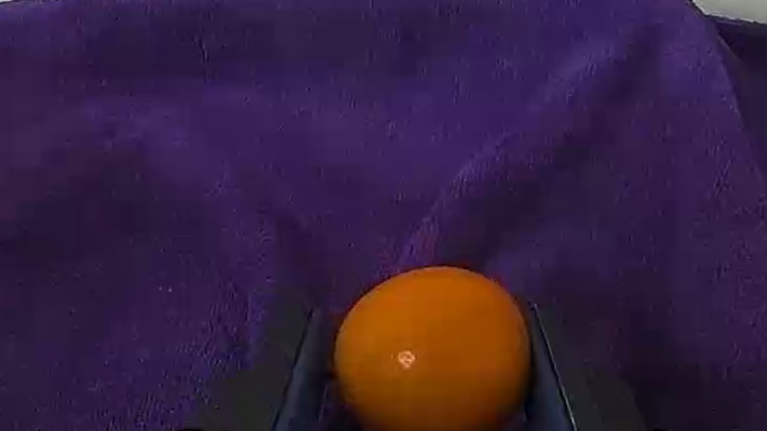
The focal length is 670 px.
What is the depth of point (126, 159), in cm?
18.3
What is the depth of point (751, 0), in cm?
18.6
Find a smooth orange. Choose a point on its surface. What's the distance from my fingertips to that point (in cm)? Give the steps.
Where the fingertips would meet: pixel (427, 338), depth ~ 12.9 cm
Smooth orange: pixel (430, 357), depth ~ 9.8 cm
Ahead = object depth - fingertip depth = 9.8 - 12.9 = -3.1 cm
Right of the fingertips ~ 0.0 cm
Down from the fingertips ~ -0.6 cm
Distance = sqrt(ahead**2 + right**2 + down**2) = sqrt((-3.1)**2 + 0.0**2 + (-0.6)**2) = 3.2 cm
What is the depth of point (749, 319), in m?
0.109
